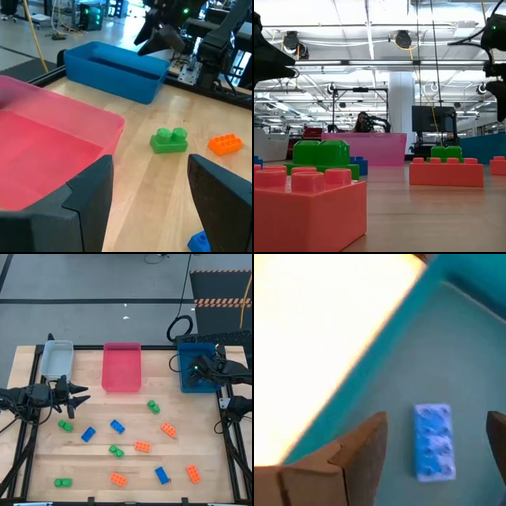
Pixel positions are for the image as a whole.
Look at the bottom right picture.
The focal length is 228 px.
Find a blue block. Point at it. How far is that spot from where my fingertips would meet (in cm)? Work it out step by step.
Where the fingertips would meet: pixel (436, 420), depth ≈ 10.9 cm
Blue block: pixel (434, 442), depth ≈ 18.6 cm
Forward = object depth - fingertip depth = 18.6 - 10.9 = 7.7 cm
Right of the fingertips ≈ 0.5 cm
Down from the fingertips ≈ 3.1 cm
Straight-line distance = √(forward² + right² + down²) = √(7.7² + 0.5² + 3.1²) = 8.3 cm
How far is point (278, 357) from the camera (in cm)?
19.4
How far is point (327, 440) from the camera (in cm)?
18.4
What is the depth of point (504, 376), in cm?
23.2
